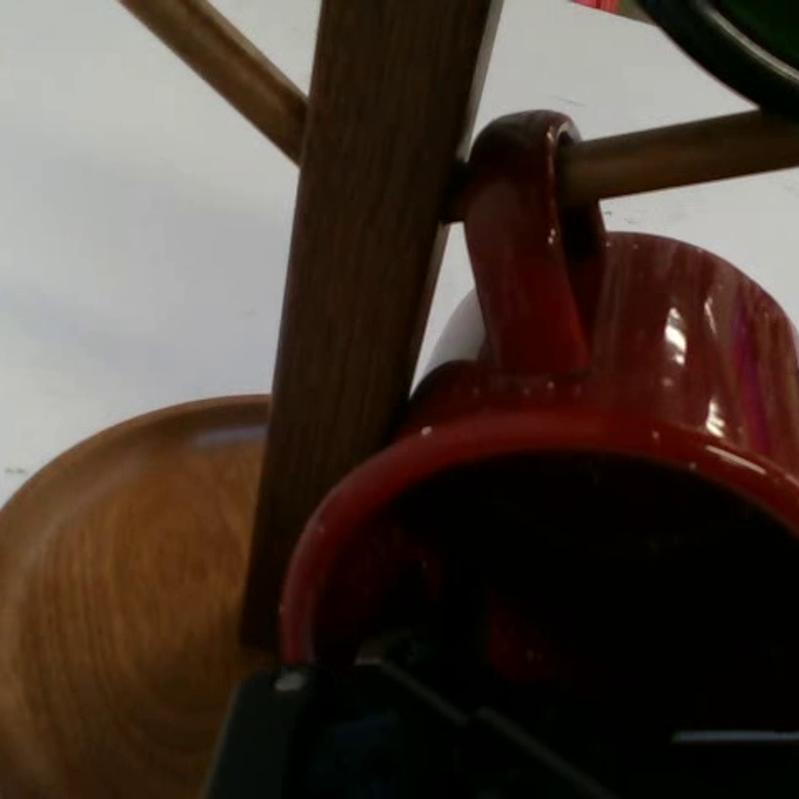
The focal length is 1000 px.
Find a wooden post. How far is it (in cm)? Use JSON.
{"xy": [400, 65], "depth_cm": 14.4}
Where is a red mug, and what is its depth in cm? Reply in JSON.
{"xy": [608, 445], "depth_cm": 14.2}
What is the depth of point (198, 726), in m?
0.222
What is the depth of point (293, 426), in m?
0.191
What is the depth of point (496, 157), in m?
0.158
